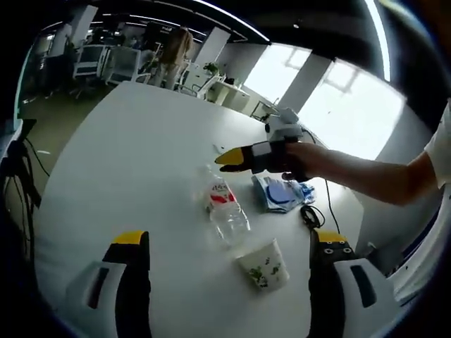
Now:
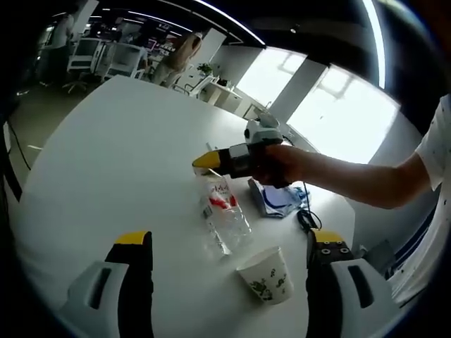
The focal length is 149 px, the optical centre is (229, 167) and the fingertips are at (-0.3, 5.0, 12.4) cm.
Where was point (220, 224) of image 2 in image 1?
[222, 219]
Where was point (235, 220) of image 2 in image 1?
[235, 214]
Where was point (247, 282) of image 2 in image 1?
[246, 270]
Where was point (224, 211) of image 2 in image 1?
[225, 207]
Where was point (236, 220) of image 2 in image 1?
[237, 214]
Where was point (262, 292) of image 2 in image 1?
[259, 279]
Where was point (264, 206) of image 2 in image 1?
[267, 202]
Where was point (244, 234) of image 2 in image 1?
[245, 227]
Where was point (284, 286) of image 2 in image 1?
[278, 274]
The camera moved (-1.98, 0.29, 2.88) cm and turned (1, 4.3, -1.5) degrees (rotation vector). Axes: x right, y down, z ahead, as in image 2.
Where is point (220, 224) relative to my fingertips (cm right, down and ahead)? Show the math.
Same point in image 1: (222, 219)
Lens distortion: small
Without the rotation = (222, 219) rotated by (-1, -4.3, 1.5) degrees = (209, 222)
Disparity in x = 209 - 220 = -11 px
Pixels from centre = 209 - 229 = -20 px
Depth = (focal length · move right - pixels from centre · move ahead) / disparity = (149 · (-1.98) - (-20) · 2.88) / (-11) = (-295.02 - (-57.6)) / (-11) = -237.42 / (-11) = 21.6 cm
Right of the camera ≈ -1.3 cm
Down from the camera ≈ 8.7 cm
Offset = (right, down, depth) - fingertips = (-1.3, 8.7, 21.6) - (-0.3, 5.0, 12.4) = (-1.0, 3.7, 9.2) cm
Is that point where the fingertips would close? no
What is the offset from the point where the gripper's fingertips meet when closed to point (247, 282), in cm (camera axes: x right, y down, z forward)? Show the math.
Same point in image 1: (246, 270)
Lens distortion: too large to triangulate
Depth ≈ 16.8 cm
Right of the camera ≈ 2.7 cm
Down from the camera ≈ 16.8 cm
Offset = (right, down, depth) - fingertips = (2.7, 16.8, 16.8) - (-0.3, 5.0, 12.4) = (3.0, 11.8, 4.4) cm
Is that point where the fingertips would close? no
